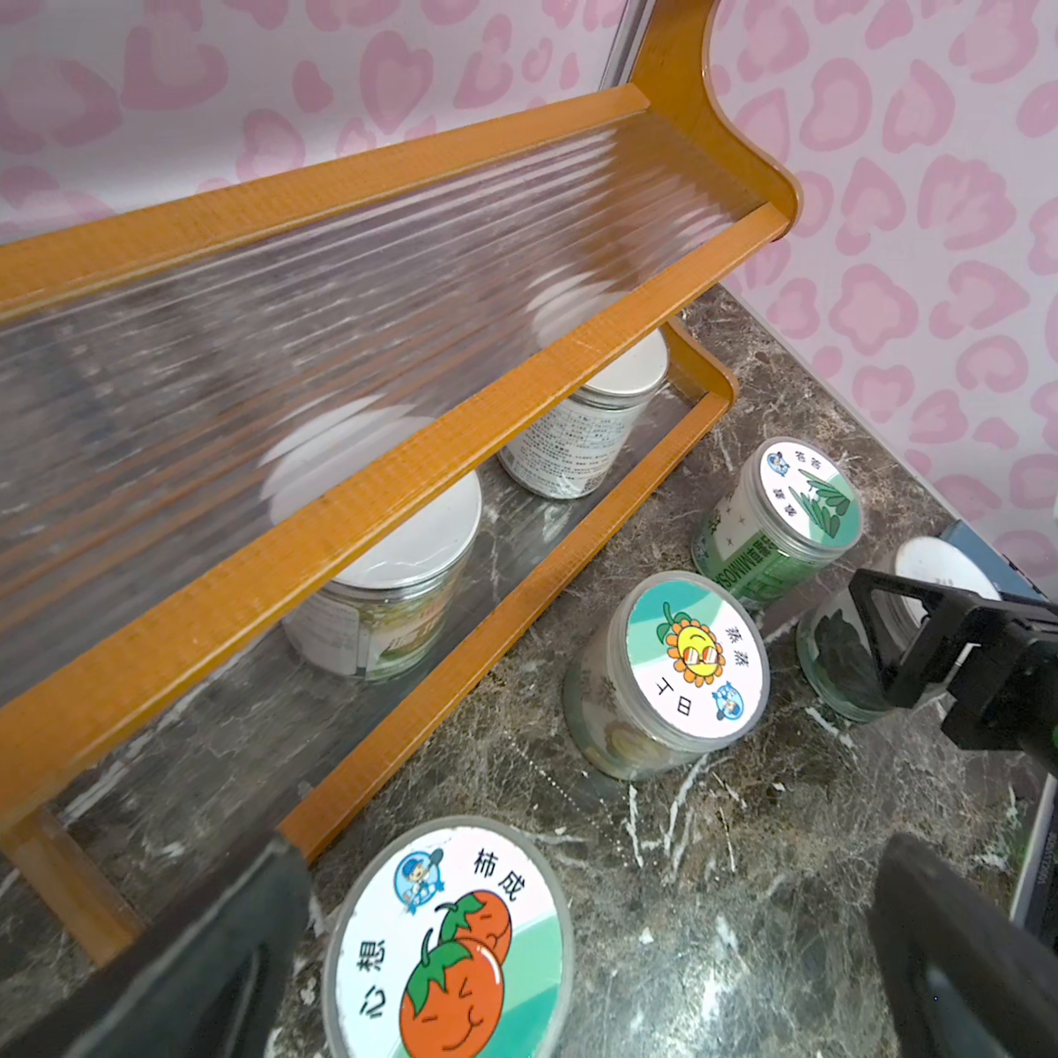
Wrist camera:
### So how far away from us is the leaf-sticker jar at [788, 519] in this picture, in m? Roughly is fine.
Depth: 0.36 metres.

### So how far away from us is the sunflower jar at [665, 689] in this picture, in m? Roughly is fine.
Depth: 0.27 metres.

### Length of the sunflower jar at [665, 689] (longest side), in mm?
Around 113 millimetres, longest side.

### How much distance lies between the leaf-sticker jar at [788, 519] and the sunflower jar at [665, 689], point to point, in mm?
The distance is about 143 millimetres.

